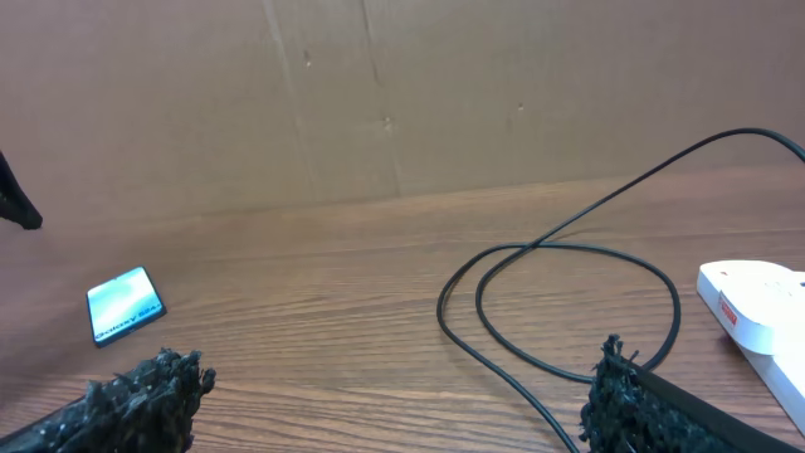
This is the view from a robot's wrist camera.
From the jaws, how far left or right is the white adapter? Centering the tool tip on the white adapter calls for a sideways translation of 23.3 centimeters to the right.
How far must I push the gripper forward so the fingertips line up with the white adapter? For the fingertips to be even with the white adapter, the arm must advance 15.7 centimeters.
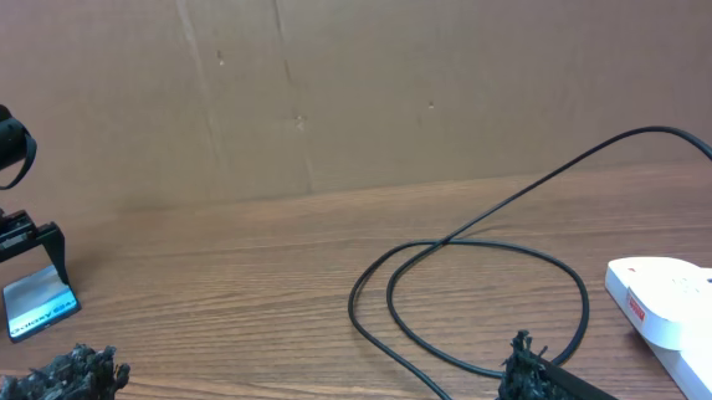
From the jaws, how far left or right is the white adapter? Centering the tool tip on the white adapter calls for a sideways translation of 23.3 centimeters to the right.
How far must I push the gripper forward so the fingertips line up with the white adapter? For the fingertips to be even with the white adapter, the arm must advance 15.7 centimeters.
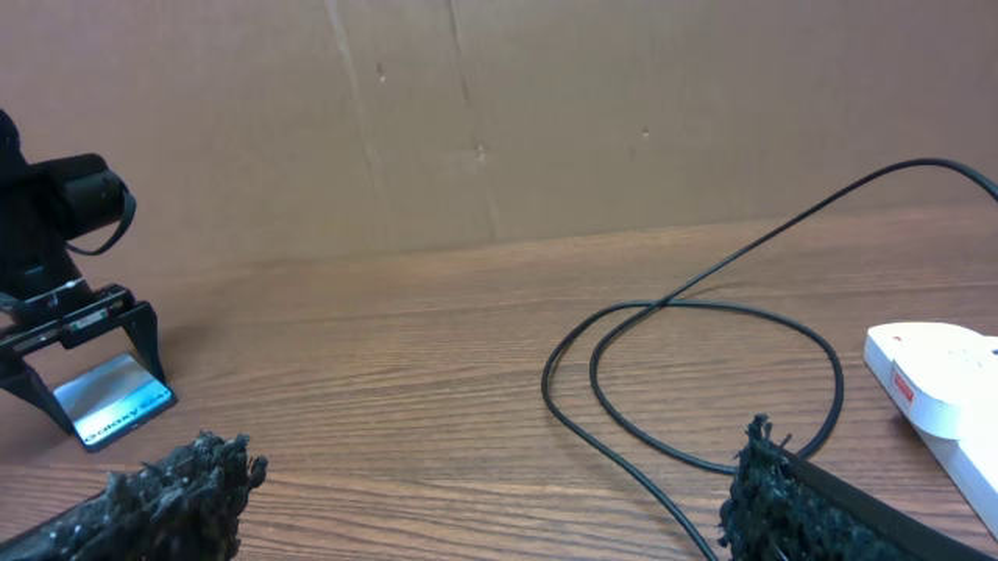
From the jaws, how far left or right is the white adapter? Centering the tool tip on the white adapter calls for a sideways translation of 23.3 centimeters to the right.
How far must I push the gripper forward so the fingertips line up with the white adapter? For the fingertips to be even with the white adapter, the arm must advance 15.7 centimeters.
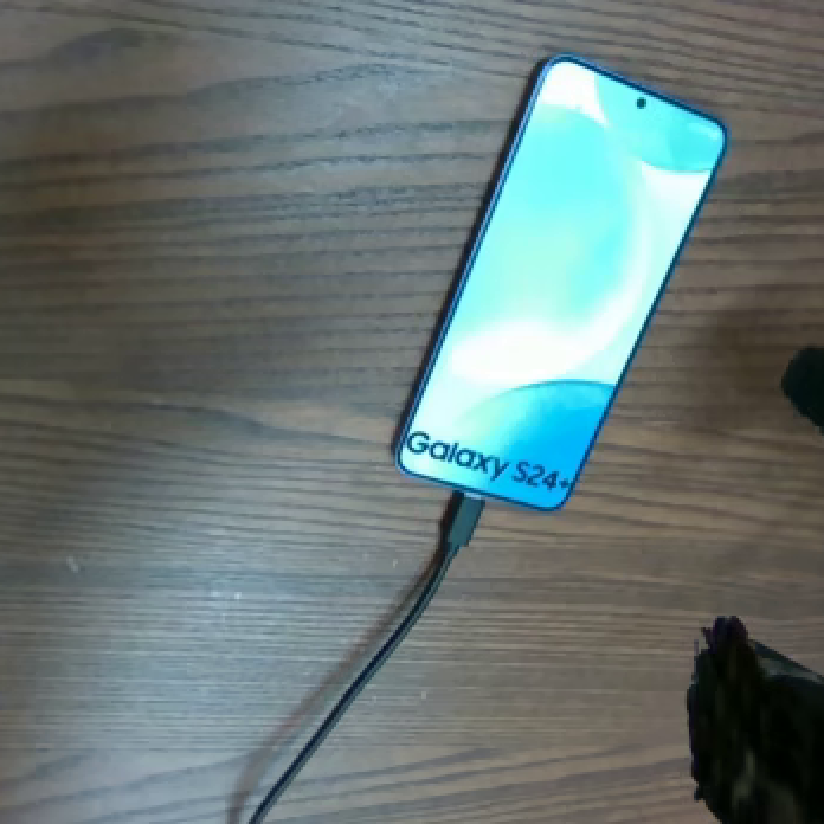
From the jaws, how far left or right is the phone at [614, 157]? Centering the tool tip on the phone calls for a sideways translation of 9.8 centimeters to the right.
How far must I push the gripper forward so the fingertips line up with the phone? For the fingertips to be even with the phone, the arm must advance 21.4 centimeters.
